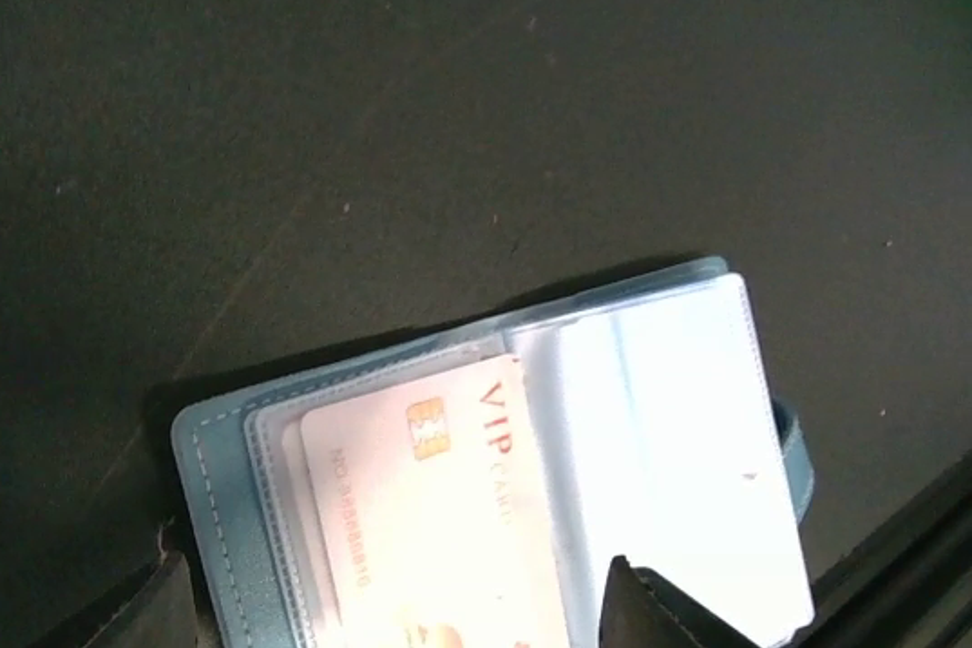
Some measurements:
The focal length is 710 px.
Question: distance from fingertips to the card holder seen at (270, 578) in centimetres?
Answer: Approximately 4 cm.

